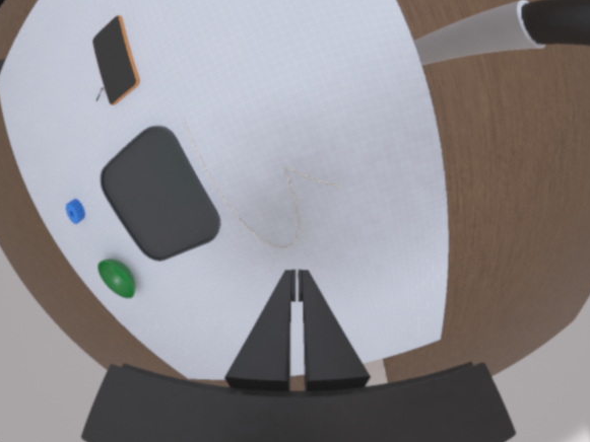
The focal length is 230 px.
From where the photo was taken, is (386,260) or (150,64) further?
(386,260)

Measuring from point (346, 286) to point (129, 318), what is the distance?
2.024 feet

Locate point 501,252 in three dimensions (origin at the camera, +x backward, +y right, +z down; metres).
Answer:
(-1.088, 1.341, 0.201)

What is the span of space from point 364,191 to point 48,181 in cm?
68.0

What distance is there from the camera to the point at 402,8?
56.9 cm

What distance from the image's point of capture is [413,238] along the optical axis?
1.150ft

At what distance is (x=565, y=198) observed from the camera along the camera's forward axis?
2.781 feet

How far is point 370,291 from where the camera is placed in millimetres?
410

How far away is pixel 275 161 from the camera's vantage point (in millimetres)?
303

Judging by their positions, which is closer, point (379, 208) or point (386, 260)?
point (379, 208)

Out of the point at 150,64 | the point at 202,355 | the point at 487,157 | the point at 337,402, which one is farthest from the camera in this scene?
the point at 487,157

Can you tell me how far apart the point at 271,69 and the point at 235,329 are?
0.514 m

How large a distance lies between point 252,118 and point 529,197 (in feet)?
5.219

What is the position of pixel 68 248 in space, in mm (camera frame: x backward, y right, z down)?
(-412, -609, 69)

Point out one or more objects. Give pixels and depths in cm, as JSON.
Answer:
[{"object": "gear", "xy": [75, 211], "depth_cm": 32.8}, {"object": "phone", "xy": [115, 61], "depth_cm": 21.8}, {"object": "bowl", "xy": [117, 277], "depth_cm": 42.7}, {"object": "tray", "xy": [159, 196], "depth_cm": 33.0}]

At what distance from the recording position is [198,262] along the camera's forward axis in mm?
393

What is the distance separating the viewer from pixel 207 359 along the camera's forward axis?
22.96 inches

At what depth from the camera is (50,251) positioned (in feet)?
4.271
